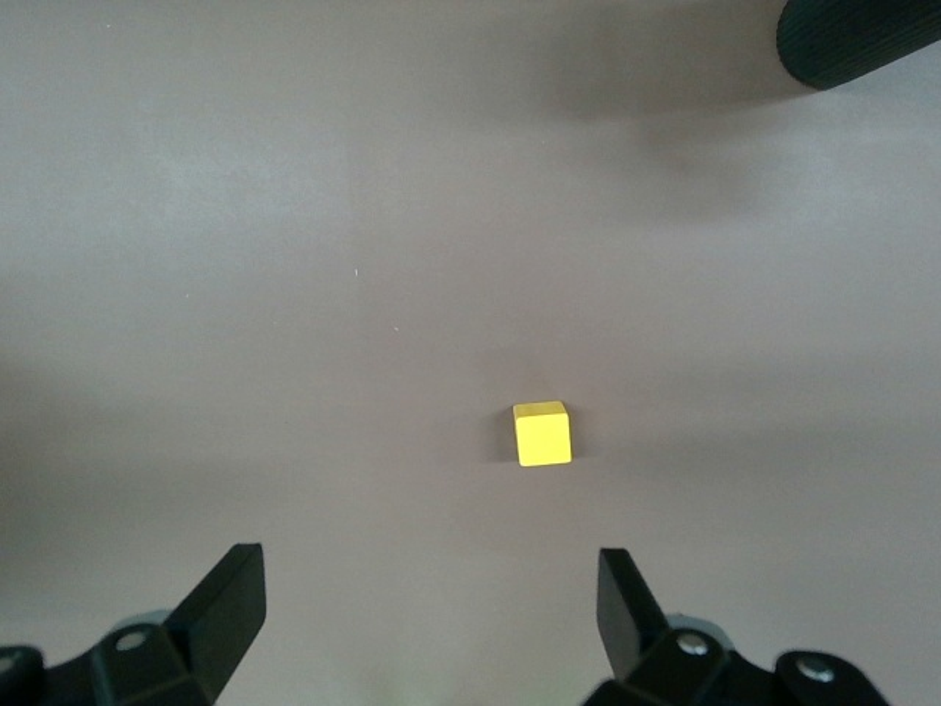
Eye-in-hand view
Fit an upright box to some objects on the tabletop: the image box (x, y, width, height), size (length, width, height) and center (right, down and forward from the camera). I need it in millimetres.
- yellow cube: [513, 402, 59, 64]; [51, 50, 51]; [70, 77, 562] mm

